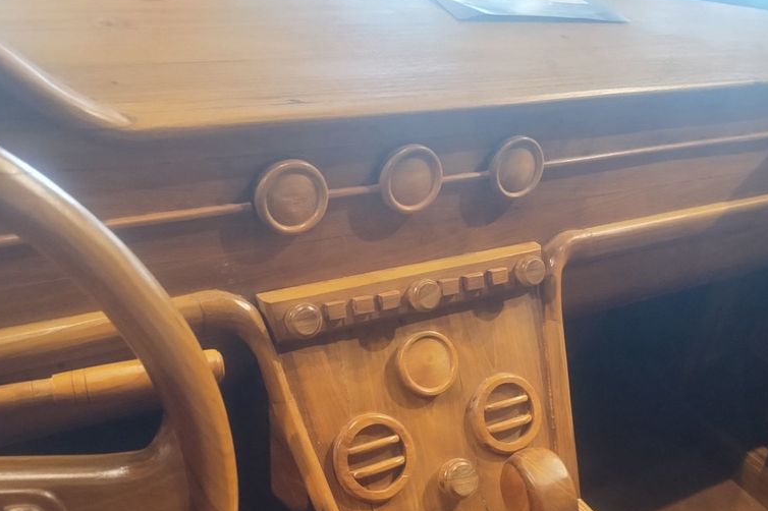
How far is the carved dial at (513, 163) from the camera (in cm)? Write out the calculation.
Endpoints: (517, 135), (517, 198)
Physical span ≈ 5.3 cm
Span in pixels = 198 - 135 = 63 px
Focal length ≈ 750 px
Depth = focal length * physical span / span in pixels = 750 * 5.3 / 63 = 63.1 cm
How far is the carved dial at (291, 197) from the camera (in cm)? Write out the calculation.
Endpoints: (253, 197), (329, 197)
Physical span ≈ 5.5 cm
Span in pixels = 329 - 253 = 76 px
Depth = focal length * physical span / span in pixels = 750 * 5.5 / 76 = 54.3 cm
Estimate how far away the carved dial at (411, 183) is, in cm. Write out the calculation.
Endpoints: (411, 144), (411, 214)
Physical span ≈ 5.4 cm
Span in pixels = 214 - 144 = 70 px
Depth = focal length * physical span / span in pixels = 750 * 5.4 / 70 = 57.9 cm
